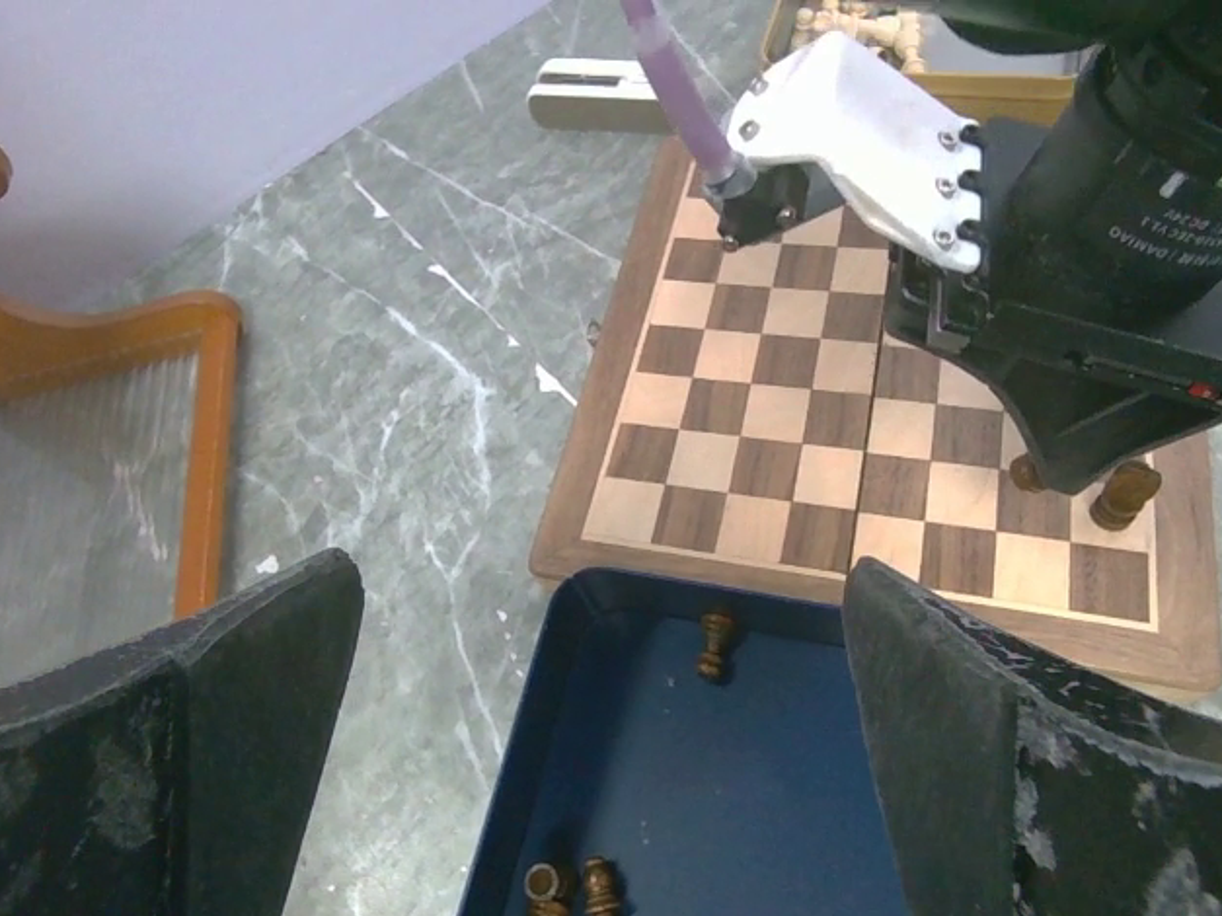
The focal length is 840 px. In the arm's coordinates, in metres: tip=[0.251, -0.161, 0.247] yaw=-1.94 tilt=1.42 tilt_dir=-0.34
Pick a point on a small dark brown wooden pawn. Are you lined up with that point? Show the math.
Small dark brown wooden pawn: pixel (1131, 488)
Where the gripper would land, going straight down: (712, 801)
Offset right in the picture ≈ 0.174 m
Offset up in the picture ≈ 0.105 m
Picture right, in the arm's axes = (cos(yaw), sin(yaw)) = (cos(-1.94), sin(-1.94)) = (-0.361, -0.933)
Picture up, in the arm's axes = (-sin(yaw), cos(yaw)) = (0.933, -0.361)
Move = offset right × picture right + offset up × picture up = 0.174 × (-0.361, -0.933) + 0.105 × (0.933, -0.361) = (0.035, -0.200) m
Goal = tip + move = (0.251, -0.161) + (0.035, -0.200) = (0.286, -0.361) m
Distance to move = √(0.035² + (-0.200)²) = 0.203 m
Lined up (within 0.02 m)? 0.203 ≥ 0.02, so no
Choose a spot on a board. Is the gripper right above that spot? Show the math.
Board: pixel (788, 447)
Where the gripper would land, going straight down: (712, 801)
Offset right in the picture ≈ 0.043 m
Offset up in the picture ≈ 0.153 m
Picture right, in the arm's axes = (cos(yaw), sin(yaw)) = (cos(-1.94), sin(-1.94)) = (-0.361, -0.933)
Picture up, in the arm's axes = (-sin(yaw), cos(yaw)) = (0.933, -0.361)
Move = offset right × picture right + offset up × picture up = 0.043 × (-0.361, -0.933) + 0.153 × (0.933, -0.361) = (0.127, -0.095) m
Goal = tip + move = (0.251, -0.161) + (0.127, -0.095) = (0.378, -0.256) m
Distance to move = √(0.127² + (-0.095)²) = 0.159 m
Lined up (within 0.02 m)? 0.159 ≥ 0.02, so no
